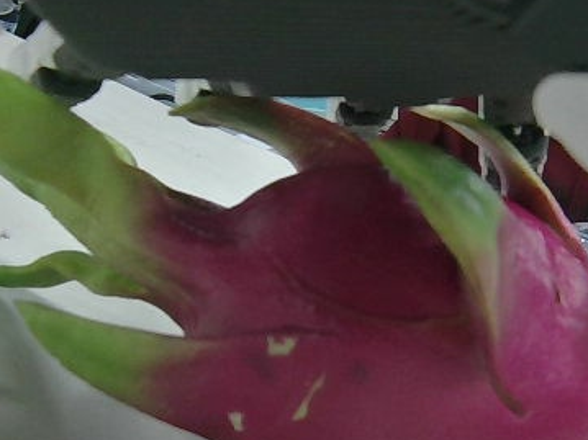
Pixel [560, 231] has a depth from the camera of 17 cm.
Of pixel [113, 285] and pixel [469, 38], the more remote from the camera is pixel [113, 285].
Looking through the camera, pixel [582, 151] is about 9 cm away.
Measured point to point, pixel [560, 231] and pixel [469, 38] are 10 cm apart.
